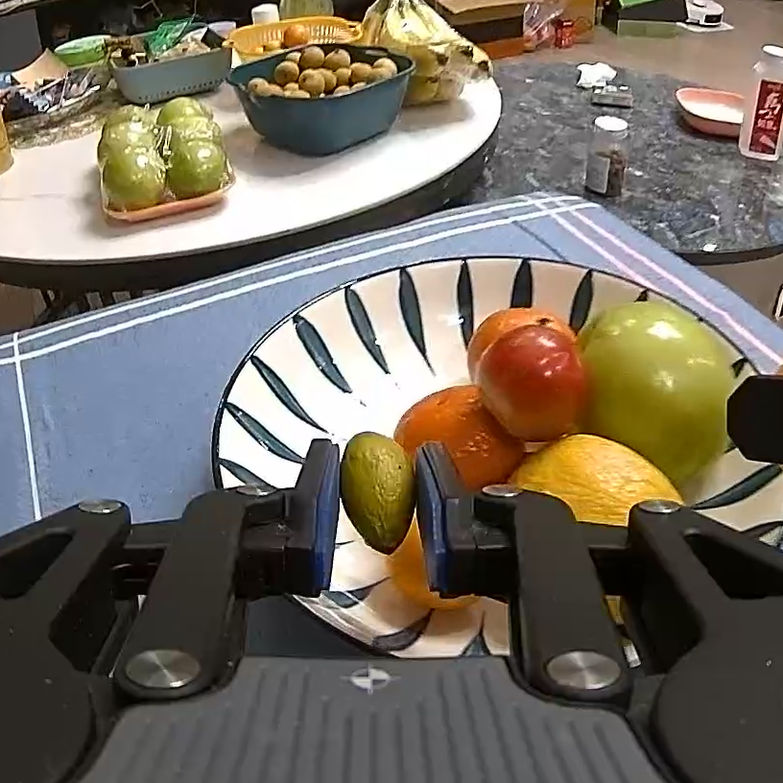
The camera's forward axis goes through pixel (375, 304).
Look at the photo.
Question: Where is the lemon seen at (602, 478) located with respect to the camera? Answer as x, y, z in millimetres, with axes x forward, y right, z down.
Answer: (170, 58, 47)

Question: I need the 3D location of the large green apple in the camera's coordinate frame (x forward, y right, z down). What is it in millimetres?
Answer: (193, 83, 24)

